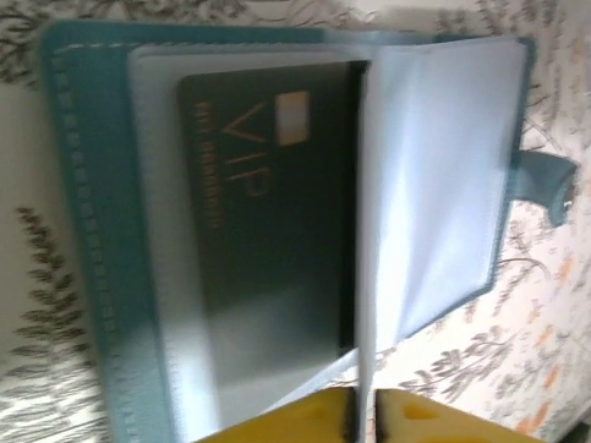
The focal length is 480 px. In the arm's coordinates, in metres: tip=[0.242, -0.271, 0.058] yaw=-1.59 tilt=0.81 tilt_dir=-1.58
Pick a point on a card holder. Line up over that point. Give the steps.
Card holder: pixel (83, 247)
Where the gripper would land: (258, 334)
Offset right in the image ≈ -0.030 m
Offset up in the image ≈ 0.033 m
Image right, in the arm's axes = (cos(yaw), sin(yaw)) = (cos(-1.59), sin(-1.59)) = (-0.019, -1.000)
Image up, in the arm's axes = (-sin(yaw), cos(yaw)) = (1.000, -0.019)
Move = offset right * image right + offset up * image up = -0.030 * (-0.019, -1.000) + 0.033 * (1.000, -0.019) = (0.034, 0.029) m
Target = tip + move = (0.242, -0.271) + (0.034, 0.029) = (0.276, -0.242) m
Length of the move = sqrt(0.034^2 + 0.029^2) = 0.045 m
Lined up already (within 0.02 m)? 0.045 >= 0.02, so no
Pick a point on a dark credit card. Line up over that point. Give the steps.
Dark credit card: pixel (267, 247)
Where the gripper would land: (258, 334)
Offset right in the image ≈ 0.006 m
Offset up in the image ≈ 0.022 m
Image right, in the arm's axes = (cos(yaw), sin(yaw)) = (cos(-1.59), sin(-1.59)) = (-0.019, -1.000)
Image up, in the arm's axes = (-sin(yaw), cos(yaw)) = (1.000, -0.019)
Move = offset right * image right + offset up * image up = 0.006 * (-0.019, -1.000) + 0.022 * (1.000, -0.019) = (0.022, -0.006) m
Target = tip + move = (0.242, -0.271) + (0.022, -0.006) = (0.264, -0.277) m
Length of the move = sqrt(0.022^2 + (-0.006)^2) = 0.023 m
Lined up already (within 0.02 m)? 0.023 >= 0.02, so no
